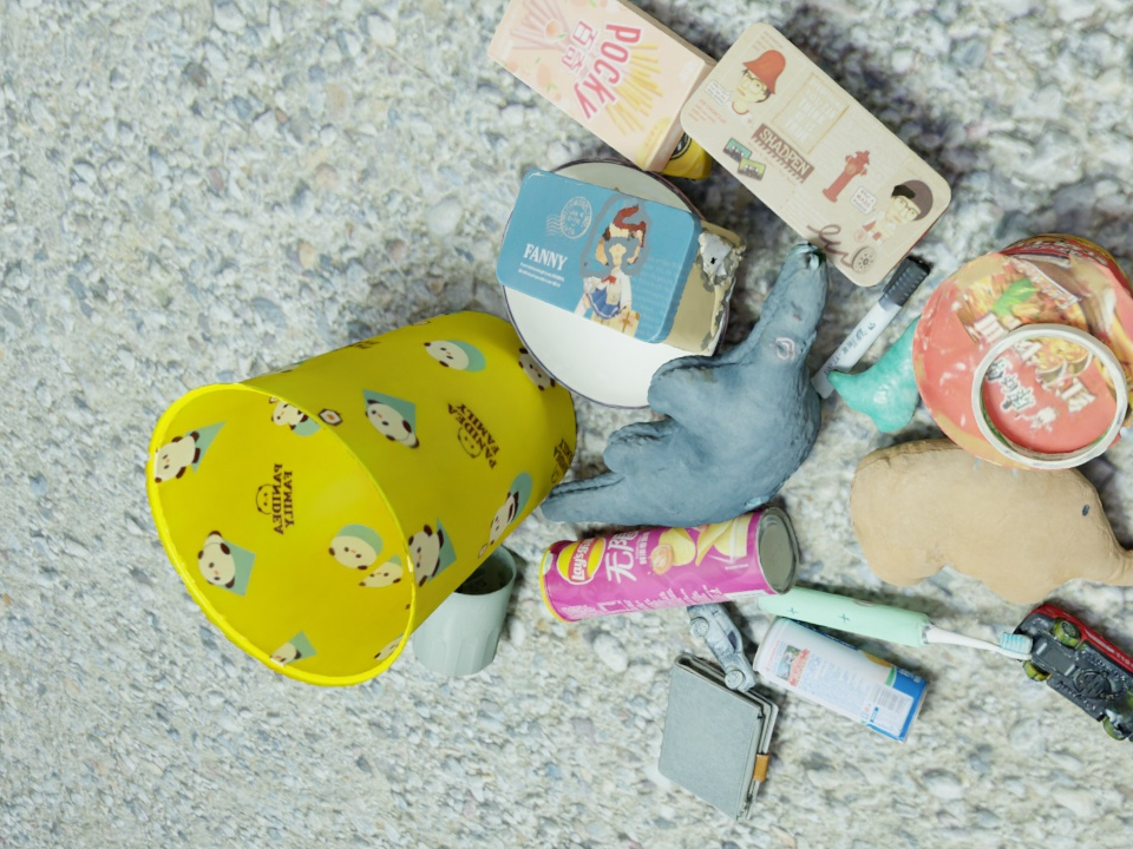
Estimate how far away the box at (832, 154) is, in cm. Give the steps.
Edges: (713, 66), (915, 245)
Real size parallel to the image plane: about 17.6 cm
Apparent size = sqrt((915 - 713)^2 + (245 - 66)^2) = 270 px
Focal length: about 1080 px
Depth = focal length * real size / apparent size = 1080 * 17.6 / 270 = 70.4 cm
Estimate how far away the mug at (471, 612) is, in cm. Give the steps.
Edges: (419, 662), (516, 565)
Real size parallel to the image plane: about 12.7 cm
Apparent size = sqrt((516 - 419)^2 + (662 - 565)^2) = 137 px
Depth = focal length * real size / apparent size = 1080 * 12.7 / 137 = 100.1 cm
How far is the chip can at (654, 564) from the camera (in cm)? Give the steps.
Edges: (539, 587), (798, 546)
Real size parallel to the image plane: about 21.4 cm
Apparent size = sqrt((798 - 539)^2 + (587 - 546)^2) = 262 px
Depth = focal length * real size / apparent size = 1080 * 21.4 / 262 = 88.2 cm
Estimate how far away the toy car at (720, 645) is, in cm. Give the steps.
Edges: (695, 605), (752, 688)
Real size parallel to the image plane: about 8.4 cm
Apparent size = sqrt((752 - 695)^2 + (688 - 605)^2) = 101 px
Depth = focal length * real size / apparent size = 1080 * 8.4 / 101 = 89.8 cm
